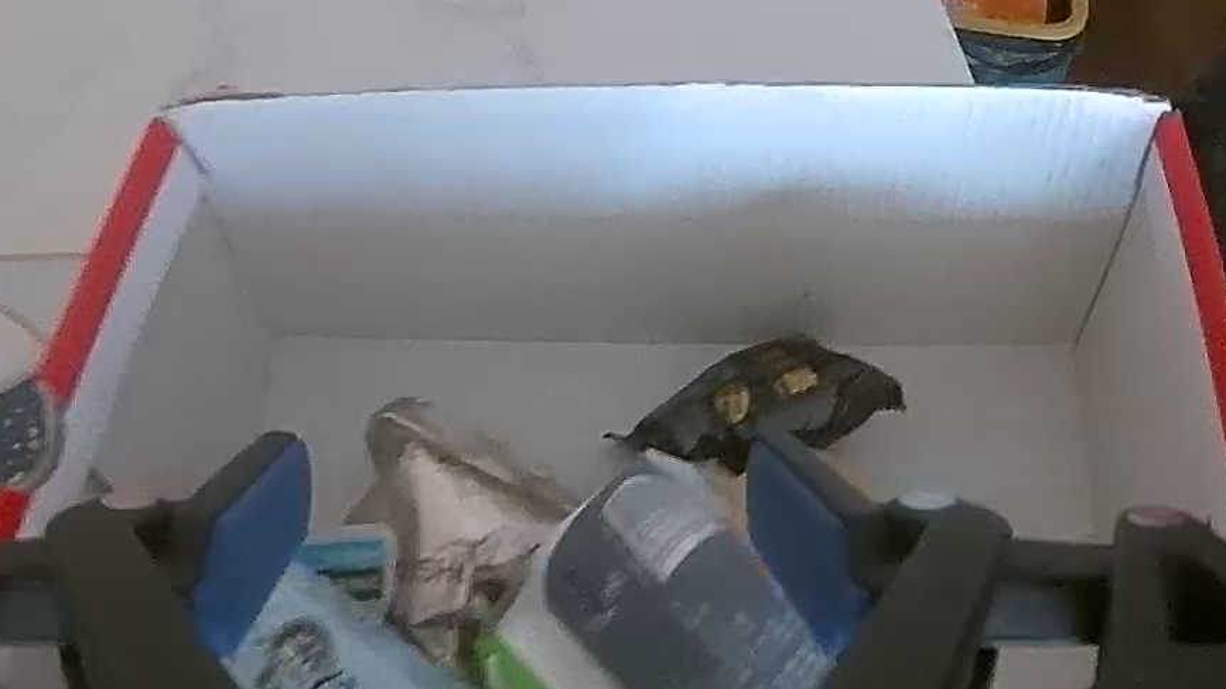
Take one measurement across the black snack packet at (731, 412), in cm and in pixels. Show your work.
Real span ≈ 7.3 cm
Edge pixels: (628, 443), (877, 369)
Apparent span = √((877 - 628)² + (443 - 369)²) = 260 px
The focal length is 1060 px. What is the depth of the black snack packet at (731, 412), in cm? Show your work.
Distance = focal length · real span / apparent span = 1060 · 7.3 / 260 = 29.8 cm
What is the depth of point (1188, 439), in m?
0.20
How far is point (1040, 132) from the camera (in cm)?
24.3
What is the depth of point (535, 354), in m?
0.34
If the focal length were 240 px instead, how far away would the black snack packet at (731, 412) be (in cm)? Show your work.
Distance = focal length · real span / apparent span = 240 · 7.3 / 260 = 6.7 cm
